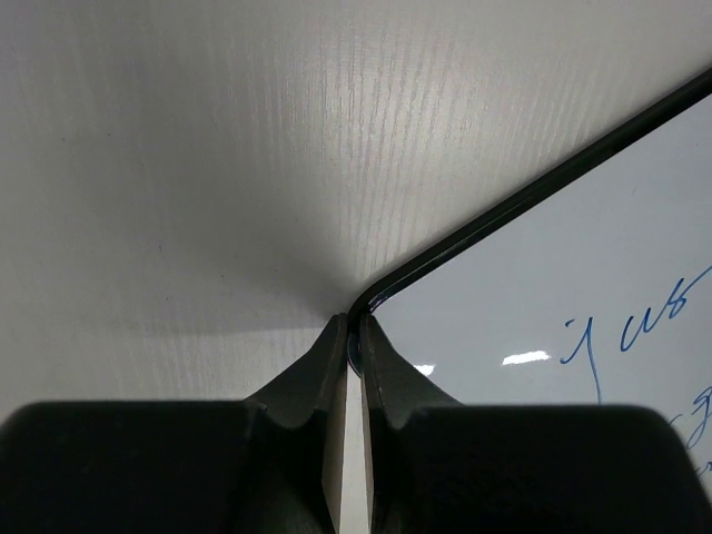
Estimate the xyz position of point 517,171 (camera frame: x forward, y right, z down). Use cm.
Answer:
(13.9, 5.1, -3.3)

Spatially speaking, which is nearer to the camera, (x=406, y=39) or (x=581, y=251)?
(x=406, y=39)

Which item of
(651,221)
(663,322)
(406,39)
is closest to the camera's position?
(406,39)

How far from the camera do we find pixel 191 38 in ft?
0.340

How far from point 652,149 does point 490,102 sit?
65 millimetres

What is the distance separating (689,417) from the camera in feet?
0.757

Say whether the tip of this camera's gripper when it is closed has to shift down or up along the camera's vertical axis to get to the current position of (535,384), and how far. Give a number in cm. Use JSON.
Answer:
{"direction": "down", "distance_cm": 3.2}

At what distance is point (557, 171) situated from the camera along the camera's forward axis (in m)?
0.142

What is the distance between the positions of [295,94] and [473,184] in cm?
6.1

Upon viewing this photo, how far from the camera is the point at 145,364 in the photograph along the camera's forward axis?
14.4cm

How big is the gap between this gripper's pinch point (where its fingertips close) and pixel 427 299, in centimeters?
2.8

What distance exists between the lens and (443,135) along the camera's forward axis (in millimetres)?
128

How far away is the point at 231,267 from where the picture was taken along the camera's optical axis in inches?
5.28

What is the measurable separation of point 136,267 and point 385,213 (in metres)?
0.076

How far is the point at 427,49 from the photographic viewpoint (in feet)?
0.380

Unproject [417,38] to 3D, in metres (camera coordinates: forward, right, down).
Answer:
(0.114, 0.015, -0.062)

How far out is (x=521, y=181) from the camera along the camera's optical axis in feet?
0.464

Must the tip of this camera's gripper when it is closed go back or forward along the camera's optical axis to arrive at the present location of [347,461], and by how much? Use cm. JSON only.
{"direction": "forward", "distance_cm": 4.0}

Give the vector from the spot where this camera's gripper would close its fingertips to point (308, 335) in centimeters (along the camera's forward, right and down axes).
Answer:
(0.3, -1.6, 0.4)

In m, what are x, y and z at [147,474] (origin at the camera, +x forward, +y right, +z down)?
(0.031, -0.015, 0.014)

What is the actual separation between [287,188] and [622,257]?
0.131 m

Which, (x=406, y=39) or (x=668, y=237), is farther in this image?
(x=668, y=237)

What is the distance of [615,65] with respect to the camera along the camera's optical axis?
12.9 cm

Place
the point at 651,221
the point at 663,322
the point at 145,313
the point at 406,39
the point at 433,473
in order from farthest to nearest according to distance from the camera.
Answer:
the point at 663,322
the point at 651,221
the point at 145,313
the point at 406,39
the point at 433,473

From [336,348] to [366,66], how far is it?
74 mm

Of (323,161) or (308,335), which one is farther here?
(308,335)

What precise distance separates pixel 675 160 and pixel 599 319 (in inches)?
2.65
